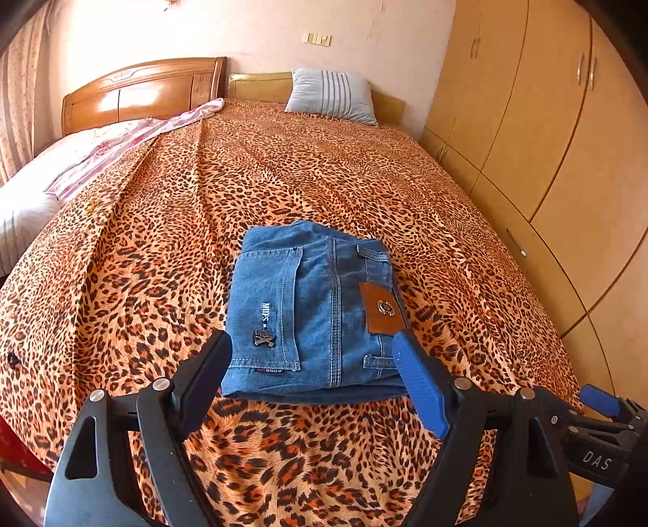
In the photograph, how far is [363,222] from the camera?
455 mm

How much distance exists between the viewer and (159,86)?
117.0 centimetres

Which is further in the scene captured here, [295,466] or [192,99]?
[192,99]

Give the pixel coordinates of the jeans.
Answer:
[311,316]

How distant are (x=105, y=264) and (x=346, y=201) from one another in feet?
1.51

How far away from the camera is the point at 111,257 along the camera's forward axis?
0.29 meters

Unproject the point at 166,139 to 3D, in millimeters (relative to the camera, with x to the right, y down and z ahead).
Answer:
(-495, -427, 652)

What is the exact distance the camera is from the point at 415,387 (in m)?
0.09

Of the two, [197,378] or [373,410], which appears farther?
[373,410]

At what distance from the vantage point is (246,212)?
0.42 metres

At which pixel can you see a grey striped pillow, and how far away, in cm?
(330, 95), 113.6 cm

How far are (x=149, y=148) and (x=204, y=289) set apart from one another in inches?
24.01

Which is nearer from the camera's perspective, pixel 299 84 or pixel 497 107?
pixel 497 107

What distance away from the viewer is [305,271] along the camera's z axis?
0.27 m

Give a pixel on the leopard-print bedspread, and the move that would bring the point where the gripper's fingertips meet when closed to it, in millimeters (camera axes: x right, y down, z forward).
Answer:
[324,170], offset (27, -277, 464)

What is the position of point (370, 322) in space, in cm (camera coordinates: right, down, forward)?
(5.7, 5.6, 24.0)

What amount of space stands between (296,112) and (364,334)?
1249 mm

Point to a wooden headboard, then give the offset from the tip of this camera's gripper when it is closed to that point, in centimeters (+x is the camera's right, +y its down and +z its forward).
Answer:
(141, 91), offset (-126.5, -132.7, 102.8)

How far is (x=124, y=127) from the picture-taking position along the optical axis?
3.638ft

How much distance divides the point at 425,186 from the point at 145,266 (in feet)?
2.33

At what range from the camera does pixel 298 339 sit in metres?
0.23
